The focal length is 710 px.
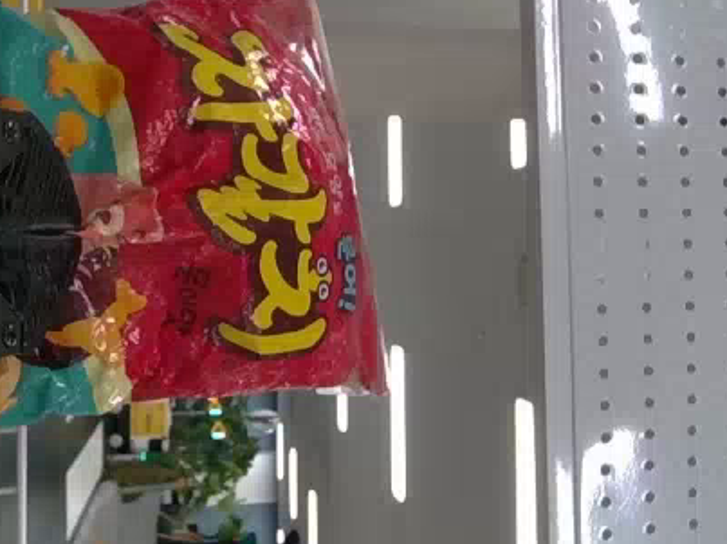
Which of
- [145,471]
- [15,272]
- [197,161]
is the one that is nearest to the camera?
[15,272]

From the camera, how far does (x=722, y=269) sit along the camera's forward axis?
15.09 inches

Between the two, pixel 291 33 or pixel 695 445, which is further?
pixel 695 445

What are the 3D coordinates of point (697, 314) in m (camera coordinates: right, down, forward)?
(0.173, 0.022, 0.379)

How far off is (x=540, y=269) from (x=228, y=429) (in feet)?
27.117

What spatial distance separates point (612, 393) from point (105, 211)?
0.272m

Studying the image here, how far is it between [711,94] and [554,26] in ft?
0.313

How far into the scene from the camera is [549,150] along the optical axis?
357 mm

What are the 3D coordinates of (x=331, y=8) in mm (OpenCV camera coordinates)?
(-63, -515, 1350)

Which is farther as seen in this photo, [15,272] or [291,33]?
[291,33]

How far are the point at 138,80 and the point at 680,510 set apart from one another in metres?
0.337

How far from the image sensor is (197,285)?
219 millimetres

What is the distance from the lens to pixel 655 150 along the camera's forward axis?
1.223 feet

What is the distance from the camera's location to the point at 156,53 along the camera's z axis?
22.0cm

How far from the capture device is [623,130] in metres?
0.368

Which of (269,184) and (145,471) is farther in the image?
(145,471)

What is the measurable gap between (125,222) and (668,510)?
1.036 feet

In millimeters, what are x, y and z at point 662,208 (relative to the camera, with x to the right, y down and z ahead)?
(154, -34, 374)

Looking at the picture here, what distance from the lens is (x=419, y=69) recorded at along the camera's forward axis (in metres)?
1.666

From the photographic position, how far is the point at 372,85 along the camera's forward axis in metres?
1.802

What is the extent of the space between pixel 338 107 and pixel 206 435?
325.34 inches

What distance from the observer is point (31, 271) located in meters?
0.161

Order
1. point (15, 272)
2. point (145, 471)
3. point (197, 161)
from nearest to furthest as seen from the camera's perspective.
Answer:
point (15, 272) < point (197, 161) < point (145, 471)
